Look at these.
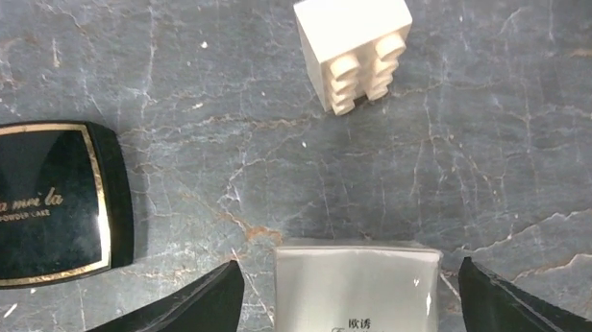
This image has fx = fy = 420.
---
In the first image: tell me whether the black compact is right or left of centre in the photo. Left
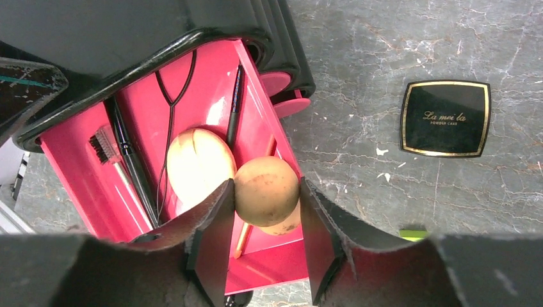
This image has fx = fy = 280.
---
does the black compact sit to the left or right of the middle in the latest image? Right
